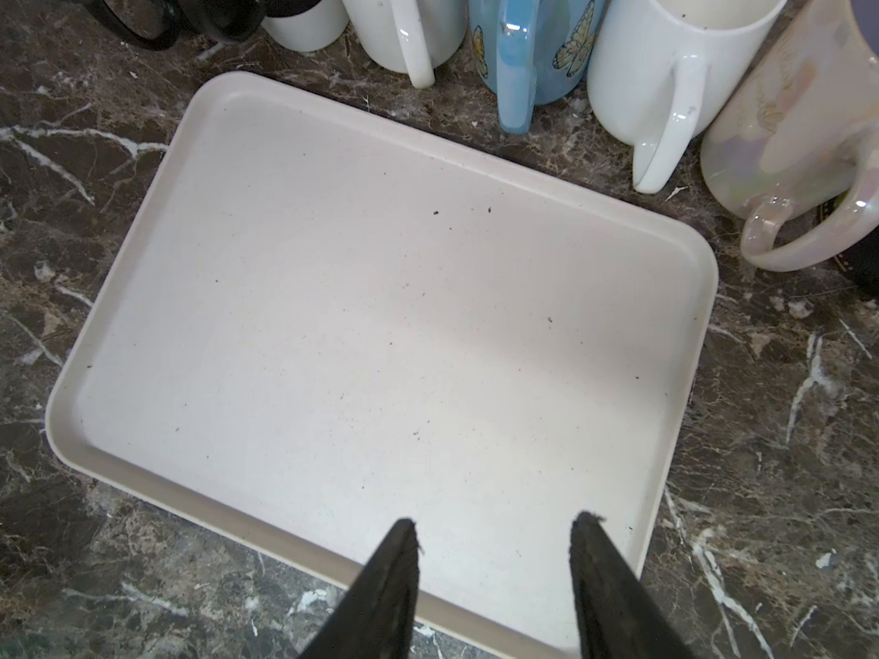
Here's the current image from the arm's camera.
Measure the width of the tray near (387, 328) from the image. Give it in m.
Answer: 0.380
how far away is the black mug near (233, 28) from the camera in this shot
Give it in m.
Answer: 0.229
